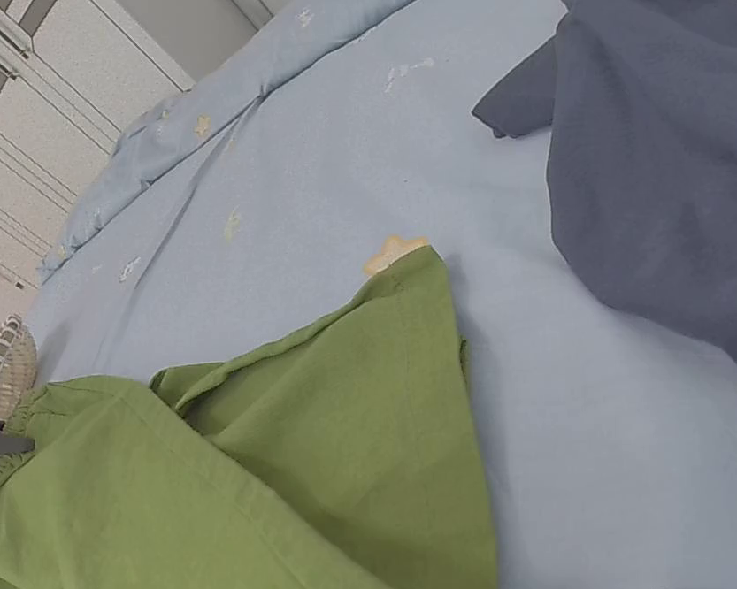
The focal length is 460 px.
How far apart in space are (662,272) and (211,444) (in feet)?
0.63

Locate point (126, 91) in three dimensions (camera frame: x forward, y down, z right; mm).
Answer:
(1284, -623, -724)

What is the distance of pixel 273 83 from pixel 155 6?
878 mm

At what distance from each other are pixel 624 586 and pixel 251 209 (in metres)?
0.38

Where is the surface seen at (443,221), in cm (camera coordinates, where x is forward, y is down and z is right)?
(22.6, -3.6, 3.7)

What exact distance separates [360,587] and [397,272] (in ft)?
0.42

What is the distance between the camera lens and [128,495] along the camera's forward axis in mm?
208

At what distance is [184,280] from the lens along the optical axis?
1.303 ft

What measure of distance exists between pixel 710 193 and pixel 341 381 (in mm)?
150

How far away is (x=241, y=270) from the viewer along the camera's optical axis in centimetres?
33.4

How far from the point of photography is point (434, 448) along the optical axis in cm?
14.1

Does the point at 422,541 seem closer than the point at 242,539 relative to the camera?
Yes

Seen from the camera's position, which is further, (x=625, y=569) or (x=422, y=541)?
(x=422, y=541)

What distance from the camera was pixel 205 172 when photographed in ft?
1.95

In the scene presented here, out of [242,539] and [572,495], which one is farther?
[242,539]

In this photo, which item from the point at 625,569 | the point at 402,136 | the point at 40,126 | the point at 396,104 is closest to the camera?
the point at 625,569

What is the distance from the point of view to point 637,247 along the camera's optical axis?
13.5cm

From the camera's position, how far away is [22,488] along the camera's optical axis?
24.7 centimetres

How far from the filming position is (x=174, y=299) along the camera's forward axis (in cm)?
38.5

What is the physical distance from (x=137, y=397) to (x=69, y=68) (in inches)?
57.18

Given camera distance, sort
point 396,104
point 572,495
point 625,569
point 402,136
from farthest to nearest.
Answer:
point 396,104, point 402,136, point 572,495, point 625,569

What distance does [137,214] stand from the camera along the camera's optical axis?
743mm

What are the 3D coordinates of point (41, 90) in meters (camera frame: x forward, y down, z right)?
(1.272, -0.675, -1.035)
